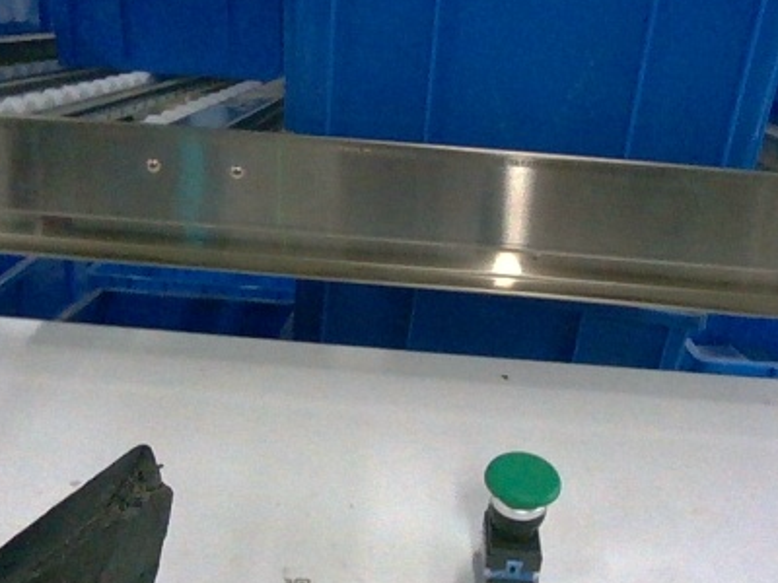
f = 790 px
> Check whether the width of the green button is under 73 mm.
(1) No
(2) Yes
(2)
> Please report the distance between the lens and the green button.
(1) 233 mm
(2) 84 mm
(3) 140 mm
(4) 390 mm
(4)
